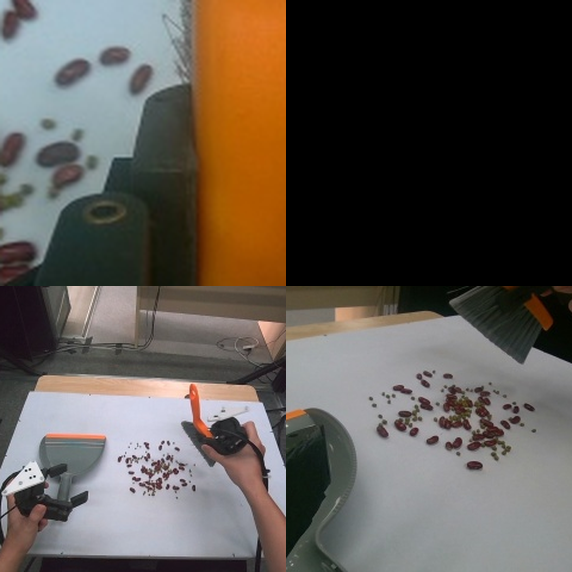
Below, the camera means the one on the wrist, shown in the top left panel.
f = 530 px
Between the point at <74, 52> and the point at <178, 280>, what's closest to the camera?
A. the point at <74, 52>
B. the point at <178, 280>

B

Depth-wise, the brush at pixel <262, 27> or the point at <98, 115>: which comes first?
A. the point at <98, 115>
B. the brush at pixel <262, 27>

B

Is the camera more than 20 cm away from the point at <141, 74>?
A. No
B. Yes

B

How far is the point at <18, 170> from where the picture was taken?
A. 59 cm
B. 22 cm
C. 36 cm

B

